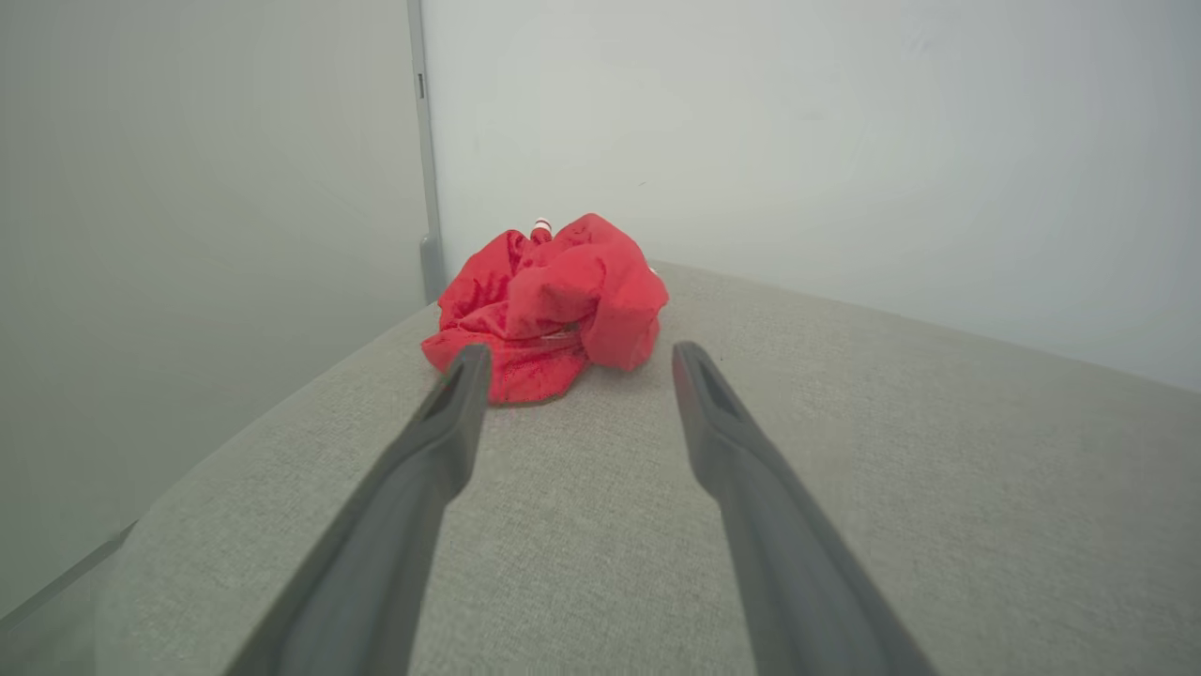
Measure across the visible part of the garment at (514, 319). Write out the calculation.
Physical size ≈ 15.9 cm
Edge pixels: (423, 352), (654, 271)
Size in pixels = sqrt((654 - 423)^2 + (352 - 271)^2) = 245 px
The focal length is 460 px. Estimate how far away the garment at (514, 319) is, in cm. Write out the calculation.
Distance from the camera = focal length * physical size / size in pixels = 460 * 15.9 / 245 = 29.9 cm
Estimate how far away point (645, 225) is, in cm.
71.8
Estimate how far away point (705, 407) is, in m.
0.08
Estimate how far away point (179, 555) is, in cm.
22.4
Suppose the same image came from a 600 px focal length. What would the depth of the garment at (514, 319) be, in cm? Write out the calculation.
Distance from the camera = focal length * physical size / size in pixels = 600 * 15.9 / 245 = 38.9 cm
